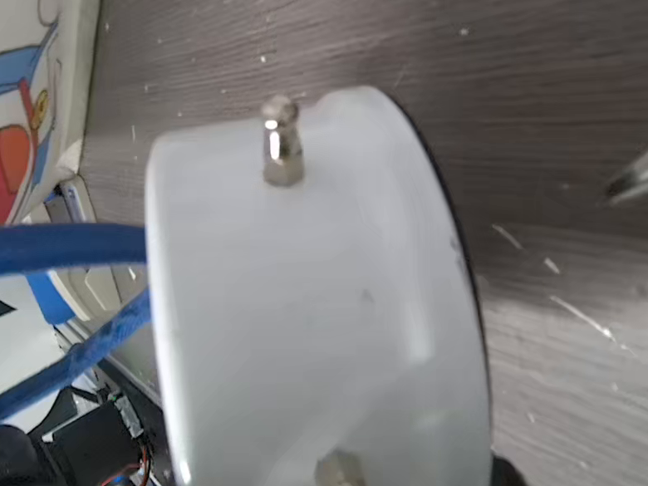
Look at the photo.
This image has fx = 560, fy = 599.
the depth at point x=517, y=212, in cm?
14.3 cm
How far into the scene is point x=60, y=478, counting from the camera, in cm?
46.2 cm
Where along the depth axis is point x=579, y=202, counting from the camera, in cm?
12.7 cm
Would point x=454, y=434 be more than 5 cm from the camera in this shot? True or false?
true
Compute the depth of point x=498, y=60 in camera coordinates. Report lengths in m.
0.129 m
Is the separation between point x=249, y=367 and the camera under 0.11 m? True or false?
true
